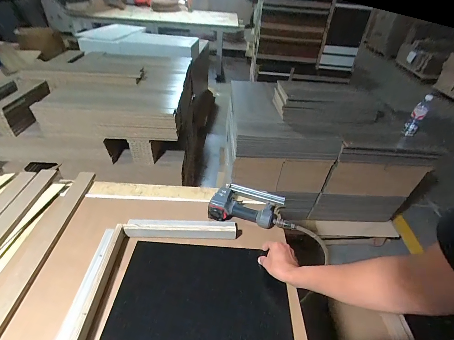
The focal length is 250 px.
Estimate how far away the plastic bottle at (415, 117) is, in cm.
115.8
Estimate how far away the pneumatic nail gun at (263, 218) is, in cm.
80.6
